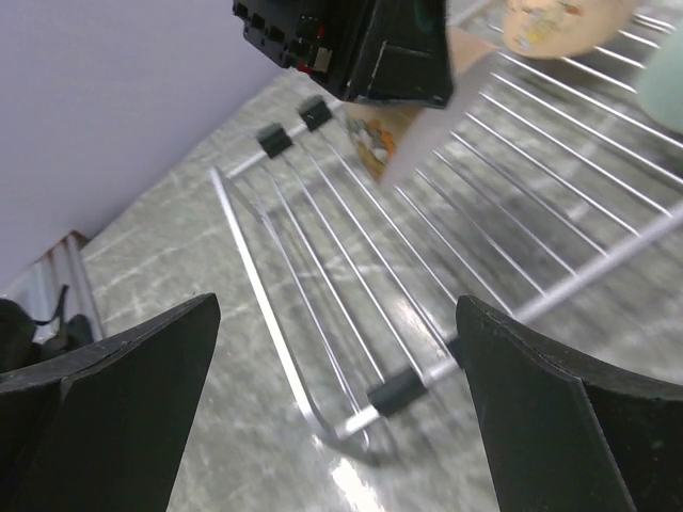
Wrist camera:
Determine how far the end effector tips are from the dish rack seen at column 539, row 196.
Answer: 277 millimetres
